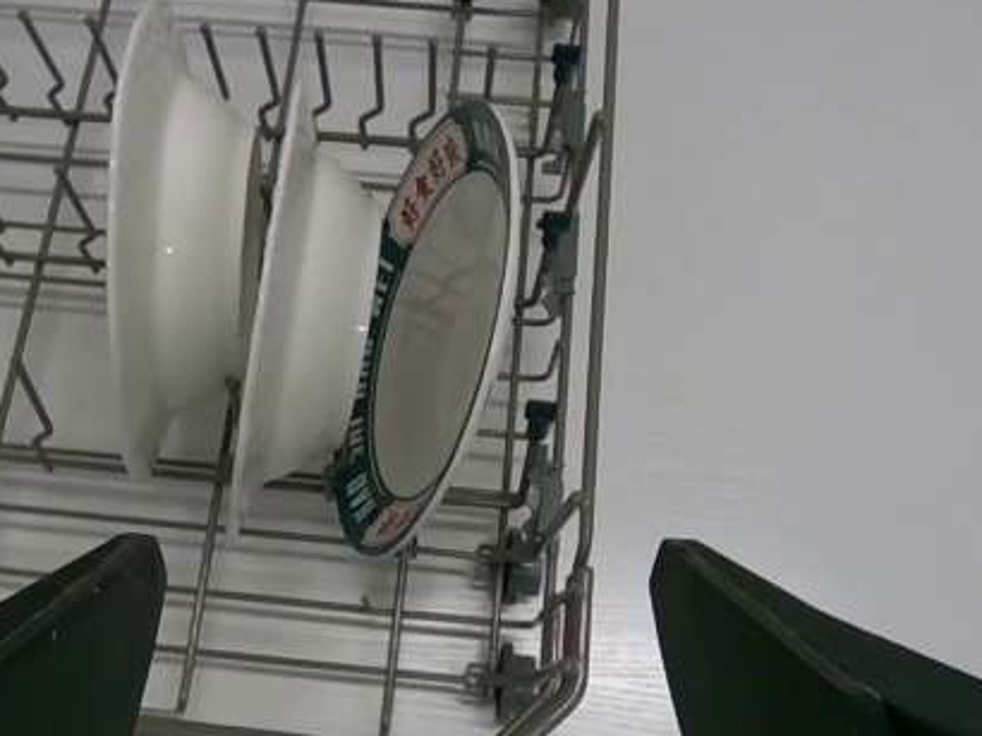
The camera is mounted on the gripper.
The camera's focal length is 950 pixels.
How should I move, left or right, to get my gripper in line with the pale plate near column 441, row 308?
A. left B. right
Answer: B
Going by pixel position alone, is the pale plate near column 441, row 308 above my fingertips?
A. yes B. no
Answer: A
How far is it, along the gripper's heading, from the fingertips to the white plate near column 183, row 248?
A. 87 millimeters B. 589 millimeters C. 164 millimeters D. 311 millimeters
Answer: C
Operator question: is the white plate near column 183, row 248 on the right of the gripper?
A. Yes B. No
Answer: B
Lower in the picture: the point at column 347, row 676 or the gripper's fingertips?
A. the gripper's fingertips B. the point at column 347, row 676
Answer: B
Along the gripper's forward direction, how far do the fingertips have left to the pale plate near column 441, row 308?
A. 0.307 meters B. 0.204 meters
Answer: B
